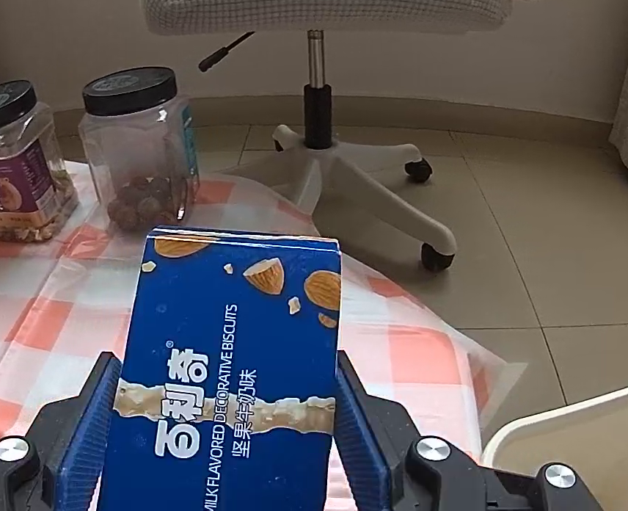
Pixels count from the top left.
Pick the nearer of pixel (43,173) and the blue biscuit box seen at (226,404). the blue biscuit box seen at (226,404)
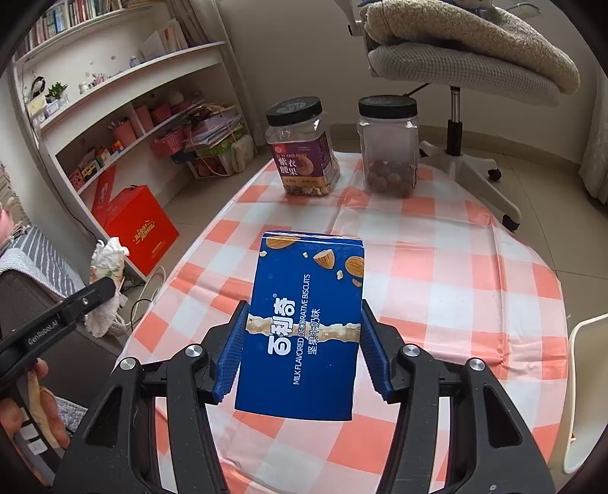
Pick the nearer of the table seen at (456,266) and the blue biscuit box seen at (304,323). the blue biscuit box
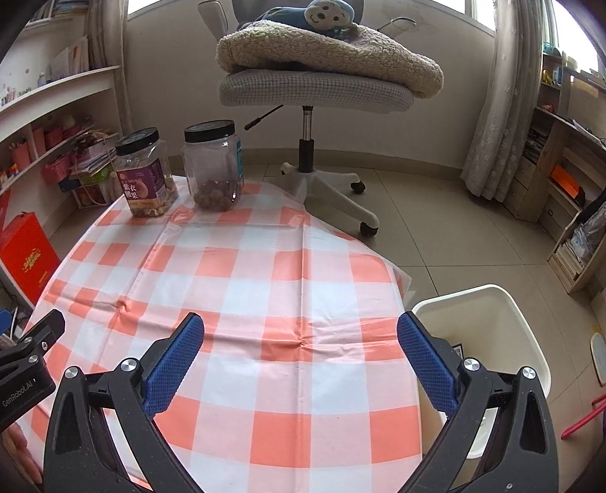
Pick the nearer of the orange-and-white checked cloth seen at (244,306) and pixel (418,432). pixel (418,432)
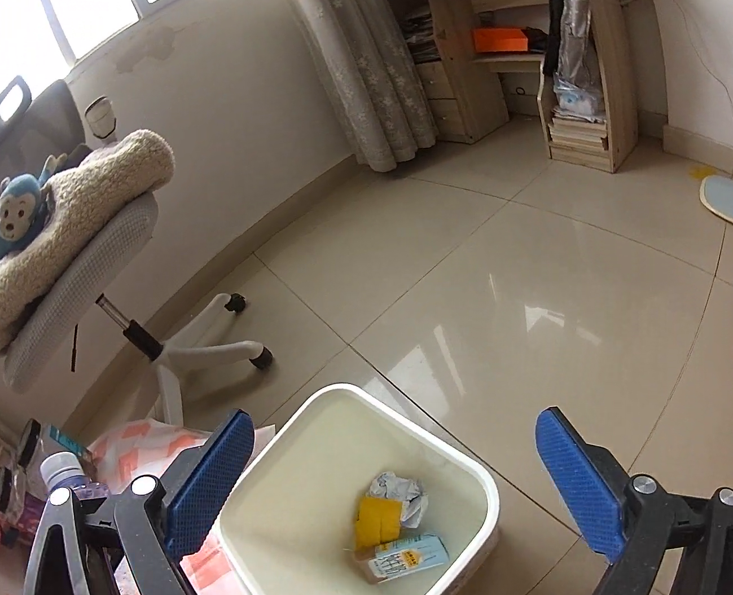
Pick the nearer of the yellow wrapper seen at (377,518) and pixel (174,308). the yellow wrapper seen at (377,518)
